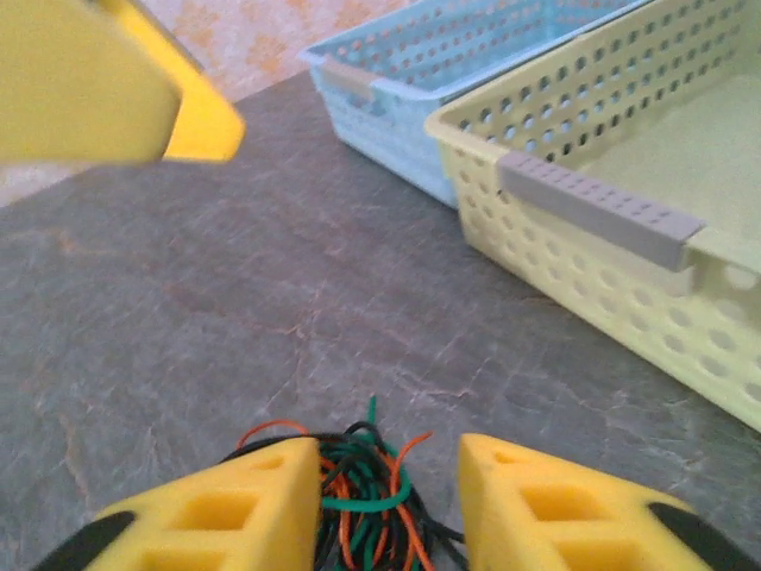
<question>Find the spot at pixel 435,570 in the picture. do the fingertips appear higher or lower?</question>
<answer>higher</answer>
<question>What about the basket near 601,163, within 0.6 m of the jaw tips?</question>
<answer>yes</answer>
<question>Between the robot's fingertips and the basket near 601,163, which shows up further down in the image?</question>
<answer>the robot's fingertips</answer>
